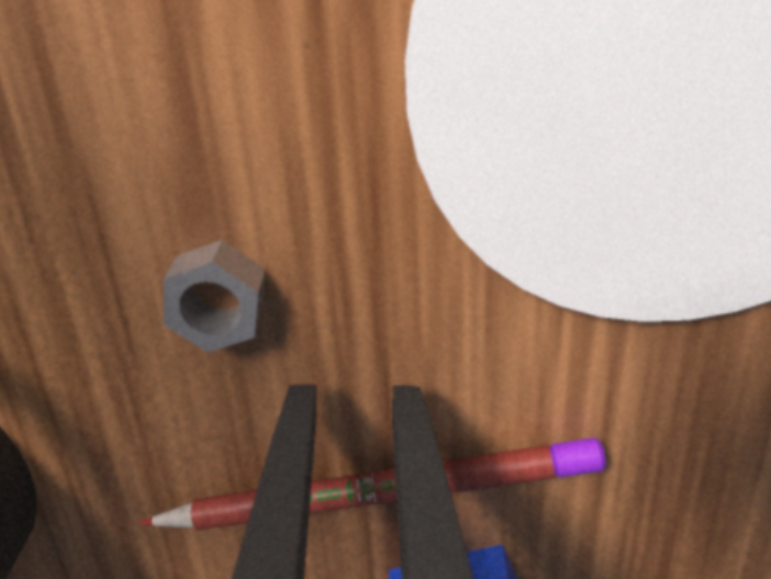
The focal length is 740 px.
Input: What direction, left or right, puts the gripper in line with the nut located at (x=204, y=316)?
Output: Left
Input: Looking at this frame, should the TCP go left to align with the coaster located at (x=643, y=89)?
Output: Nope
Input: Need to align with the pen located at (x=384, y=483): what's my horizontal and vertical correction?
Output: Right 7 mm, down 27 mm
